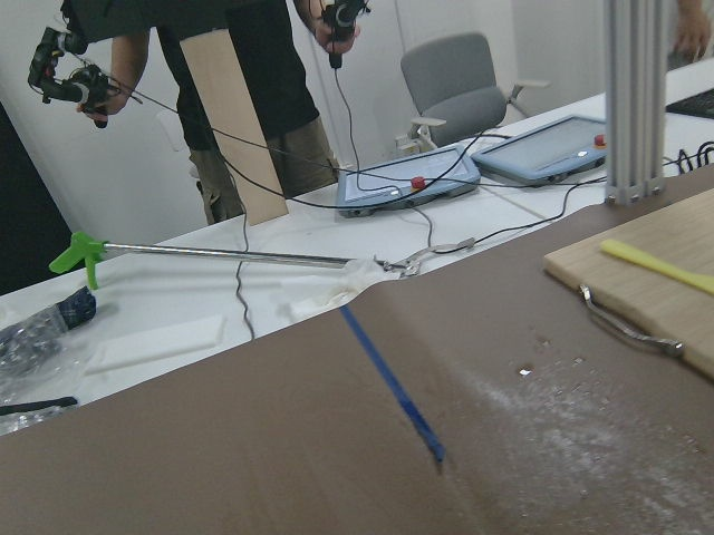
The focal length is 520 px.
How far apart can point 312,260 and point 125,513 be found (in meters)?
0.509

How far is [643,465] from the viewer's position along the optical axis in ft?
1.128

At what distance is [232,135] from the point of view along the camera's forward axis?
1062 mm

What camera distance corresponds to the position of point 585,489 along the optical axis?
338mm

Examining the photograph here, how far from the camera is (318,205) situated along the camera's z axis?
115.0 centimetres

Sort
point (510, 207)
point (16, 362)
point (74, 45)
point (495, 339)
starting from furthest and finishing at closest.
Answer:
point (74, 45) → point (510, 207) → point (16, 362) → point (495, 339)

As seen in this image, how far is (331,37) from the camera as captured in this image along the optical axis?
3.978 ft

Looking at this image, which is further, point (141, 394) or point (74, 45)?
point (74, 45)

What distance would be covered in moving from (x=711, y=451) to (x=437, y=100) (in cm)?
203.5

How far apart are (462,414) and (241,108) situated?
83.7 centimetres

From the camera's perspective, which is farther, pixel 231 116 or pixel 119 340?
pixel 231 116

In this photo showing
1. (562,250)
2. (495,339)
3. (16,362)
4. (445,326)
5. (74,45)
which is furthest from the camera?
(74,45)

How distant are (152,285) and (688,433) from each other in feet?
2.955

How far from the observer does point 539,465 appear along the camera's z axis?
362 millimetres

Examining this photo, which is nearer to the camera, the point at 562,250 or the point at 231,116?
the point at 562,250

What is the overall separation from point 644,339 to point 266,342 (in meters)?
0.364

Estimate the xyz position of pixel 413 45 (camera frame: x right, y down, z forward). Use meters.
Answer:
(0.264, -1.069, 2.457)

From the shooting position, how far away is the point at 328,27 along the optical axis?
46.85 inches

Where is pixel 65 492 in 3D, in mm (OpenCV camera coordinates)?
(-251, 190, 443)

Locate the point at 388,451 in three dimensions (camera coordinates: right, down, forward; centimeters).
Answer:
(2.4, 14.1, 40.2)

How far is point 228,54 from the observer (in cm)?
100.8

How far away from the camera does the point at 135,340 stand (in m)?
0.831

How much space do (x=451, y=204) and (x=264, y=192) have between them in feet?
1.319
